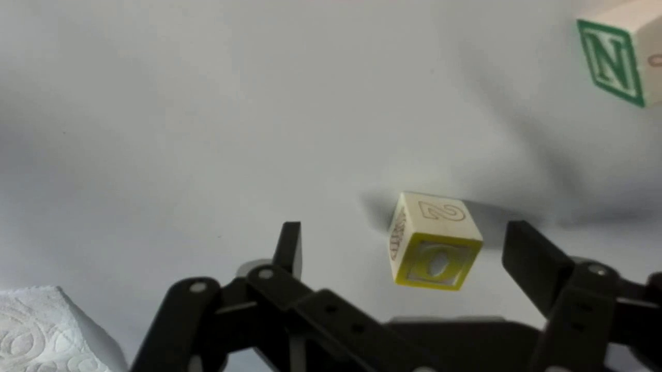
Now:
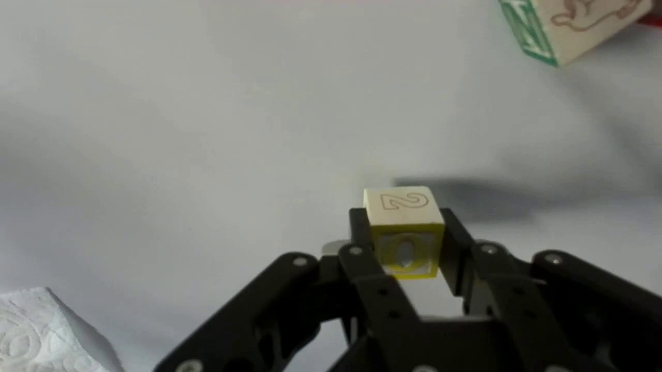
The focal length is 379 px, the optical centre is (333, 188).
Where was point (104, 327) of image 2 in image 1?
[114, 329]
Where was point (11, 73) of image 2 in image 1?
[48, 65]
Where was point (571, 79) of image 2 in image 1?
[636, 113]
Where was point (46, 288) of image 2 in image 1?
[57, 287]
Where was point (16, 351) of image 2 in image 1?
[18, 349]
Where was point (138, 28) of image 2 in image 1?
[194, 28]
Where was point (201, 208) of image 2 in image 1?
[234, 217]
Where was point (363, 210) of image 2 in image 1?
moved
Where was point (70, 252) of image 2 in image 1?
[88, 253]
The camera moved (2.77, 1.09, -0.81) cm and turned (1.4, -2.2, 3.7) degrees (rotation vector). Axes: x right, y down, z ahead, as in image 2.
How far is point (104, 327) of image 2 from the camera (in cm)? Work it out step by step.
Same point in image 1: (114, 329)
Lens distortion: small
Corrected for the turn = (114, 329) rotated by (-1.4, 2.2, -3.7) degrees = (141, 350)
Parallax in x = 141 - 104 = 37 px
Pixels from centre = 141 - 333 = -192 px
Depth = (focal length * move right - pixels from centre * move ahead) / parallax = (379 * 2.77 - (-192) * (-0.81)) / 37 = (1049.83 - 155.52) / 37 = 894.31 / 37 = 24.2 cm
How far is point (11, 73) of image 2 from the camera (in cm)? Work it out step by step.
Same point in image 1: (48, 65)
Lens distortion: small
Corrected for the turn = (48, 65) rotated by (-1.4, 2.2, -3.7) degrees = (65, 96)
Parallax in x = 65 - 11 = 54 px
Pixels from centre = 65 - 333 = -268 px
Depth = (focal length * move right - pixels from centre * move ahead) / parallax = (379 * 2.77 - (-268) * (-0.81)) / 54 = (1049.83 - 217.08) / 54 = 832.75 / 54 = 15.4 cm
